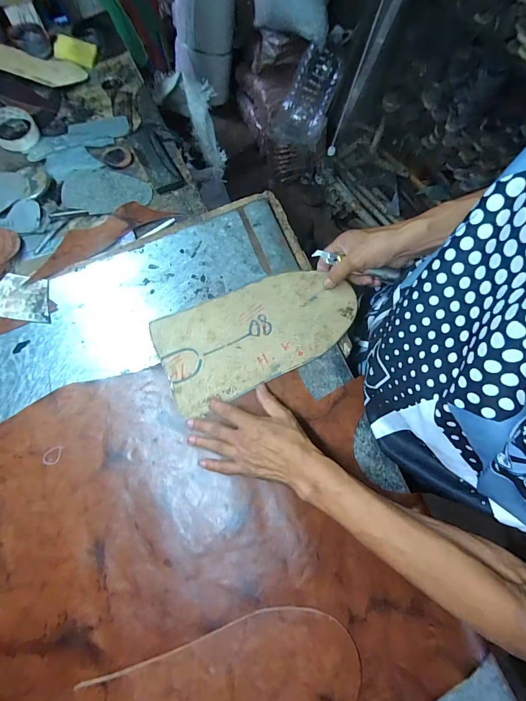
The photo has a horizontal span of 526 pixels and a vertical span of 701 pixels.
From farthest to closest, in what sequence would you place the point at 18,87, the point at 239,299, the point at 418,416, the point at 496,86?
1. the point at 496,86
2. the point at 18,87
3. the point at 239,299
4. the point at 418,416

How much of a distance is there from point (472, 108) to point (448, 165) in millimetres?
238

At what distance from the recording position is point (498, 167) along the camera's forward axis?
1.304m

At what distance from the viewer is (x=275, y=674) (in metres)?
0.373

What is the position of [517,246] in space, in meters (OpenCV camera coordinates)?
(0.181, -0.075, 0.240)

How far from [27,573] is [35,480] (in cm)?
10.7

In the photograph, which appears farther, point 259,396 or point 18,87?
point 18,87

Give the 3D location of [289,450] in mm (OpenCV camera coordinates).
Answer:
(31, 118, 396)

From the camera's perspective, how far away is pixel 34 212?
0.596 m

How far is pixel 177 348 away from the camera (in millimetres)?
501

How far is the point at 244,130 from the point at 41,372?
1.746 m

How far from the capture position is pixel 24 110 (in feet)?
2.255

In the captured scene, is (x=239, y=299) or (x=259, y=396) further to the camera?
(x=239, y=299)

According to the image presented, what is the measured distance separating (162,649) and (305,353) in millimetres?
394

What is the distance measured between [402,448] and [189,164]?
993 mm

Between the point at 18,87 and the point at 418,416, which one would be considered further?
the point at 18,87

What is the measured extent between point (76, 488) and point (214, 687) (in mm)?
279

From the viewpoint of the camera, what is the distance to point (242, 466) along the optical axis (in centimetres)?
42.2

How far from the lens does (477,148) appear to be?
132.2 cm

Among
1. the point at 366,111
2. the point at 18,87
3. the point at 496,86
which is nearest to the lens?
the point at 18,87

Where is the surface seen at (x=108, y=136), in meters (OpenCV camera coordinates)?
(-0.321, -0.448, 0.698)

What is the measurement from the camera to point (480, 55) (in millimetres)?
1144

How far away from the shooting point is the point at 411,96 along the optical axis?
1.432m
